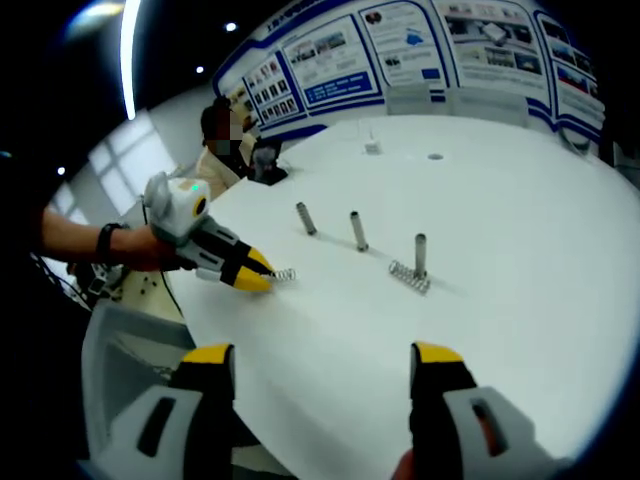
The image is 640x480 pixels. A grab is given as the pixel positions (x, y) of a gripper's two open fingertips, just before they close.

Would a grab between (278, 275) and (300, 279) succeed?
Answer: No

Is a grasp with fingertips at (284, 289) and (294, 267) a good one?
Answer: Yes

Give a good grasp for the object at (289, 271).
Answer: [[265, 278], [307, 276]]

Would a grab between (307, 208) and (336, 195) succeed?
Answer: No

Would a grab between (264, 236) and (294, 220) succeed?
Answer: No

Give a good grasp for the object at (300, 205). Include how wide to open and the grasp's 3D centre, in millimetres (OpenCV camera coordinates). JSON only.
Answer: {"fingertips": [[294, 224], [319, 215]], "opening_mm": 41, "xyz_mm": [-26, -44, 329]}

